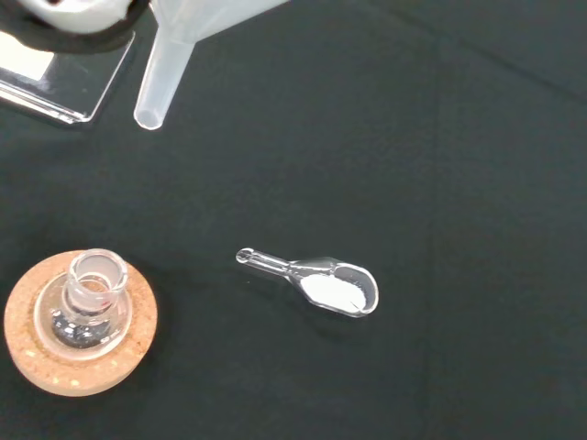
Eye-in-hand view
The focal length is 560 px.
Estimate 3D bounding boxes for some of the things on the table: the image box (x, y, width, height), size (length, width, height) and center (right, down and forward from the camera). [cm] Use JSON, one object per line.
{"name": "glass weighing scoop", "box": [236, 248, 143, 70], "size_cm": [10.5, 3.0, 2.5], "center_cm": [1.1, 4.2, 39.6]}

